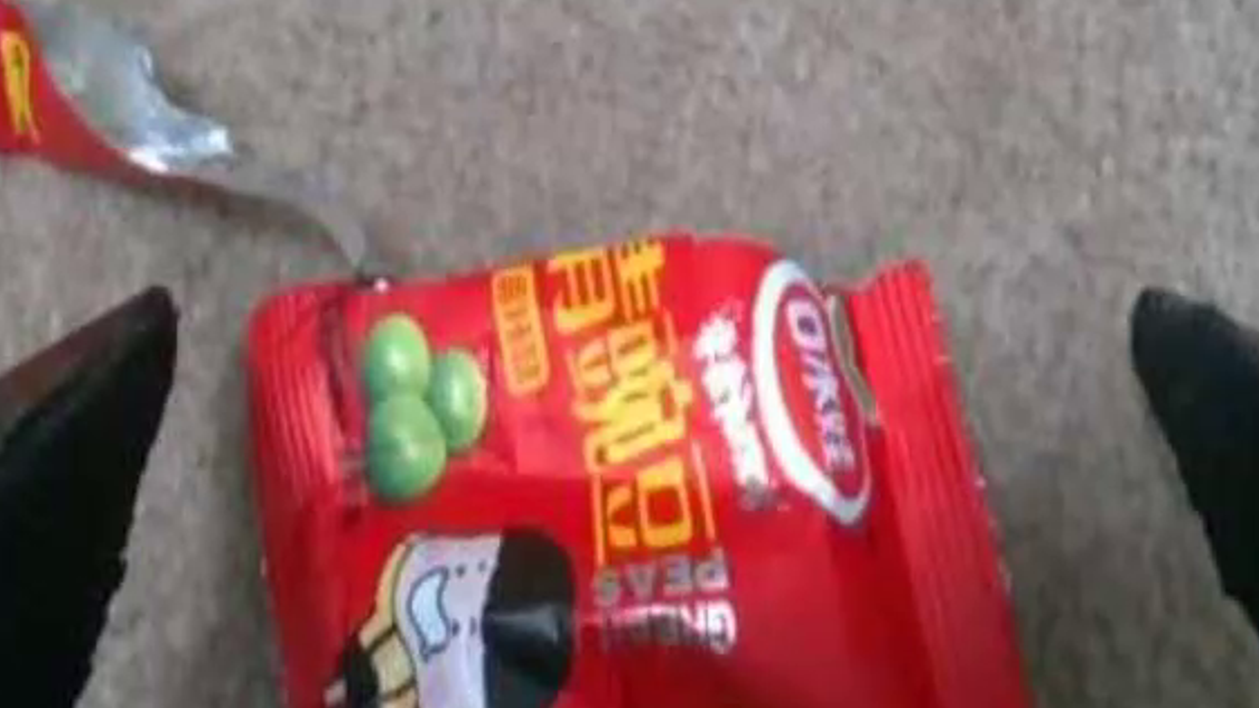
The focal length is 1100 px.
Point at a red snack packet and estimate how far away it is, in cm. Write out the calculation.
Position in the image: (621, 536)
Opposite edges: (273, 623), (979, 478)
Apparent size = sqrt((979 - 273)^2 + (623 - 478)^2) = 721 px
Physical size: about 7.4 cm
Distance = focal length * physical size / apparent size = 1100 * 7.4 / 721 = 11.3 cm
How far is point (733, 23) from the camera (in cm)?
14.7
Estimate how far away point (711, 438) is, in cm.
11.1
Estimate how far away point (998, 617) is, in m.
0.110
